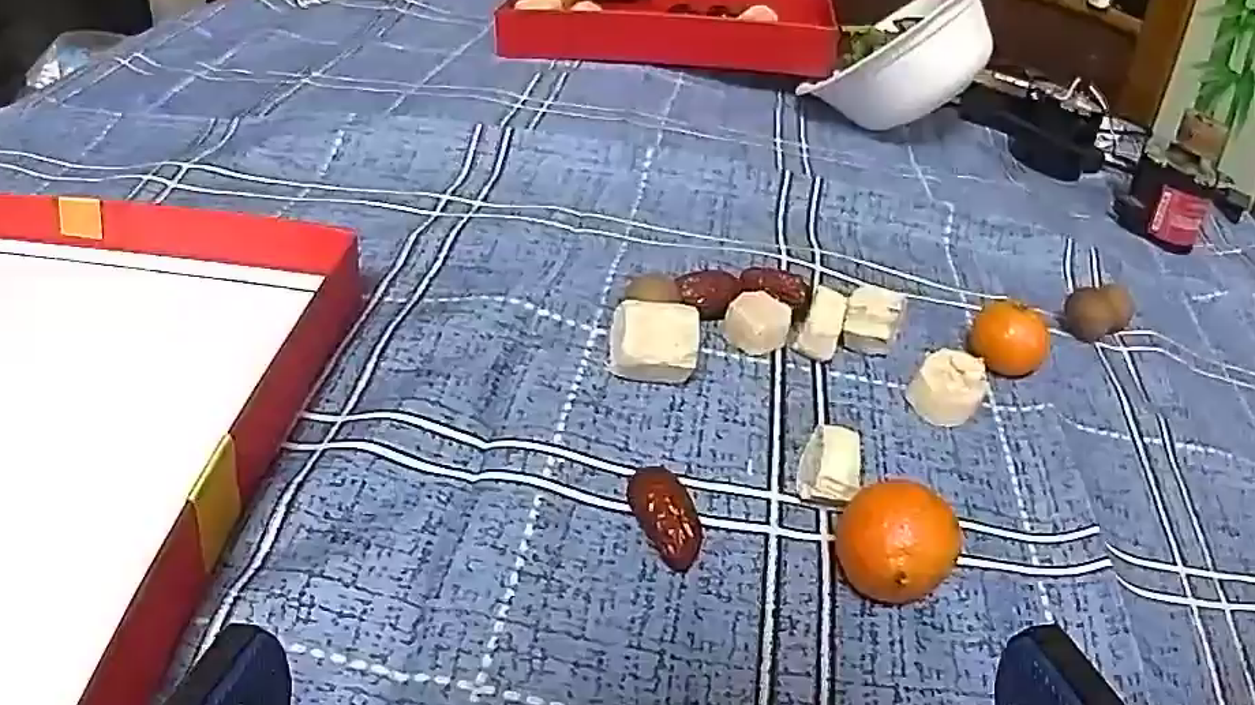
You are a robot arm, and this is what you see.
Which way would you flick the orange at (894, 531), left or right from the camera's view, to shrink its gap to the wrinkled dark-brown date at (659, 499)?
Answer: left
Which direction, left or right, is a sideways-moving arm going if it passes over the orange at (894, 531) before the wrinkled dark-brown date?
Answer: left
